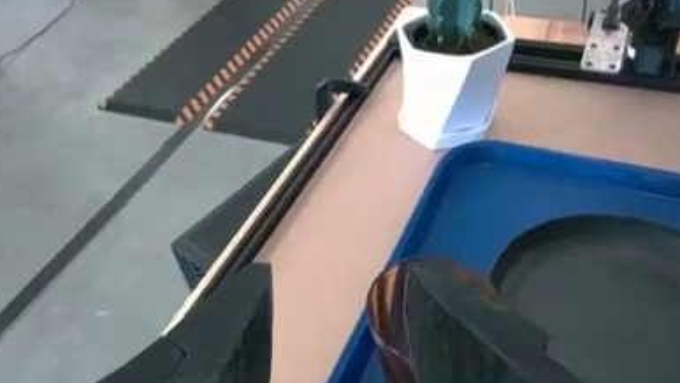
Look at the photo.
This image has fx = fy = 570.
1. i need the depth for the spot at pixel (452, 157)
Its depth is about 730 millimetres.
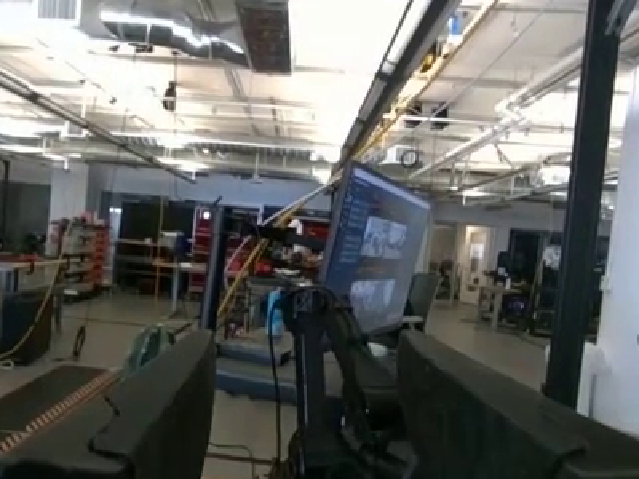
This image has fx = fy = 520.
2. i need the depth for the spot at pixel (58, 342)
Its depth is about 4327 millimetres.
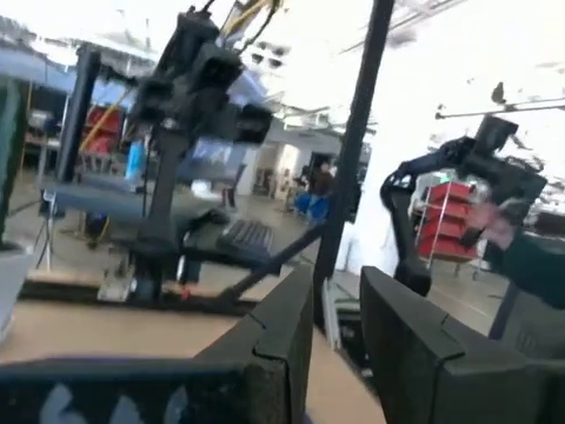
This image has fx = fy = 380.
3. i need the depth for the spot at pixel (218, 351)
Its depth is about 63 millimetres.
